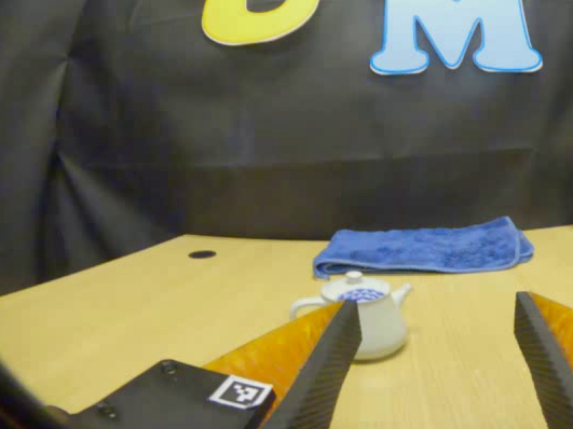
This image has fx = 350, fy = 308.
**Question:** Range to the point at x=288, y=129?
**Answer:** 27.2 inches

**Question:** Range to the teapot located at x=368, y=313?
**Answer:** 11.0 inches

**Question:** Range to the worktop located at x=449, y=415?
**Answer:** 7.6 inches

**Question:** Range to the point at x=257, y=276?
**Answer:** 22.1 inches

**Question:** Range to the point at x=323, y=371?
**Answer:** 4.2 inches

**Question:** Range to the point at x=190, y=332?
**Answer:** 14.9 inches

